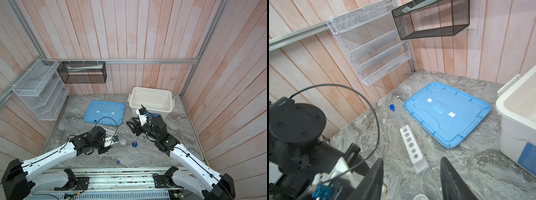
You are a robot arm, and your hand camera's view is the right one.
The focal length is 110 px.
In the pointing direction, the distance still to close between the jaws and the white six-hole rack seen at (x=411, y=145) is 21 cm.
